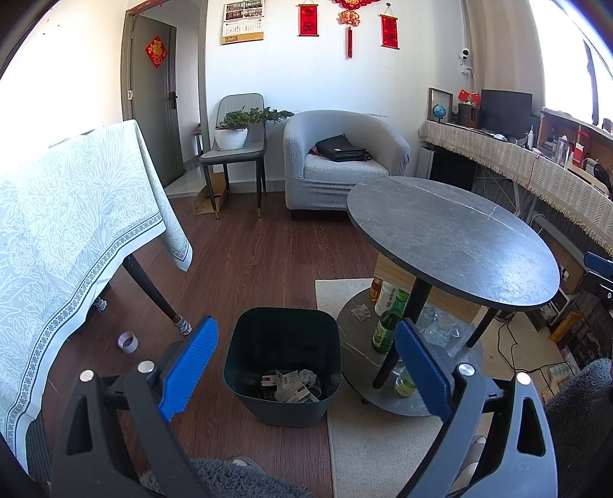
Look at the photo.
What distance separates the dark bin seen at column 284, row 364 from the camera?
64.2 centimeters
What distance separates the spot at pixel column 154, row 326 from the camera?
75.9 centimeters
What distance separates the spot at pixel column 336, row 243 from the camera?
123.9 centimeters
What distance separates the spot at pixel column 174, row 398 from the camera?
6.7 centimeters
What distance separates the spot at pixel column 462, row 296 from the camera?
22.6 centimeters
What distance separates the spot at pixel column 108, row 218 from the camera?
33.9 centimeters
